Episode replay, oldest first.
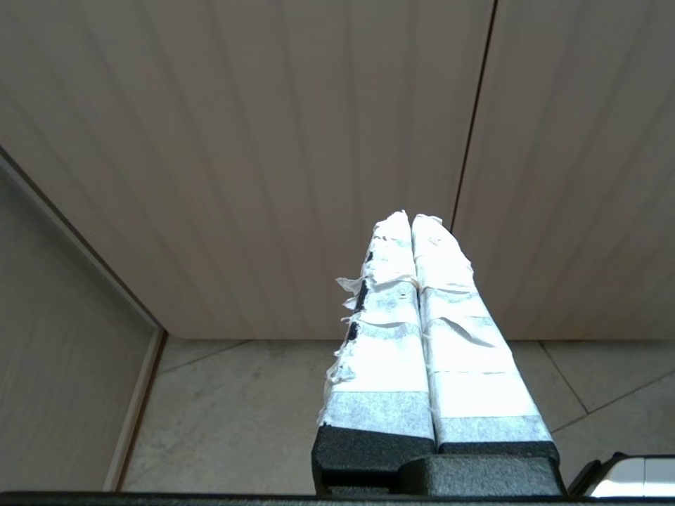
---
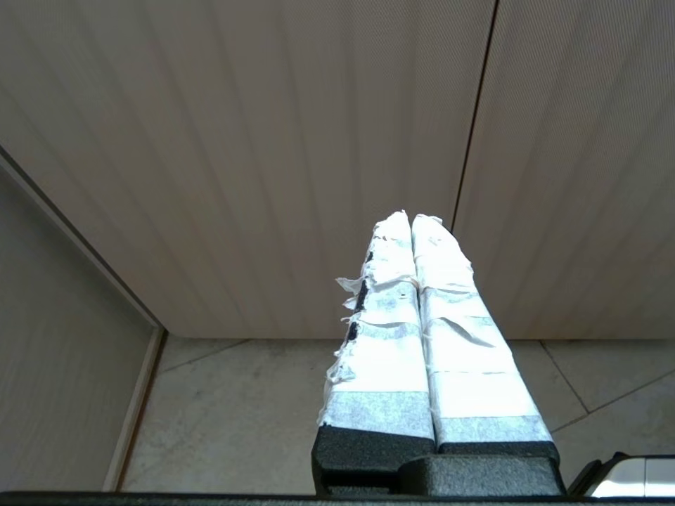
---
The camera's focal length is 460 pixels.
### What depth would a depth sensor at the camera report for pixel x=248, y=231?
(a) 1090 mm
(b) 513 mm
b

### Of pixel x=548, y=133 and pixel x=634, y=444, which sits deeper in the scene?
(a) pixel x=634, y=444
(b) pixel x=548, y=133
a

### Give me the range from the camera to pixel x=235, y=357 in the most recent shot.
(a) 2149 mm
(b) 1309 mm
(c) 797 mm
c

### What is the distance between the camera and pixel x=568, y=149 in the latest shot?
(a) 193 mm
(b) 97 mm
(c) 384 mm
c

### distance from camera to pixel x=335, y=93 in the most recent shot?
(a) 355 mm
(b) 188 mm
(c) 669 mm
a

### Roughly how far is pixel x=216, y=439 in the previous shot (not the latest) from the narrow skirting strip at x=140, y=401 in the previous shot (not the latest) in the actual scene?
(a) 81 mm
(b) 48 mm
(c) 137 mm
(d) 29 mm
c

